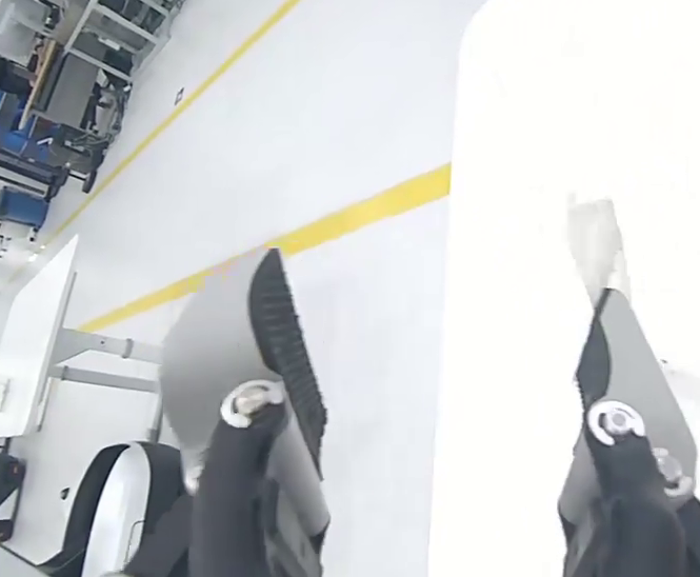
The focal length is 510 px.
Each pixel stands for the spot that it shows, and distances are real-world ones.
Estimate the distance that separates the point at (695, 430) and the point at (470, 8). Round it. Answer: 1.6 meters
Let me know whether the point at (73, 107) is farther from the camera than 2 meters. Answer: yes
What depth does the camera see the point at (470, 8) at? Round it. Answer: 1.5 meters
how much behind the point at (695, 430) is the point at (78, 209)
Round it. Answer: 4.7 meters
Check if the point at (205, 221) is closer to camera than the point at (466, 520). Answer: no
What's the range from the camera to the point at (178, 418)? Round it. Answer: 0.1 meters
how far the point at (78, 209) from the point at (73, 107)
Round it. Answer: 0.9 meters
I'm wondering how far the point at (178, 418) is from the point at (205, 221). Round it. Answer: 2.6 meters
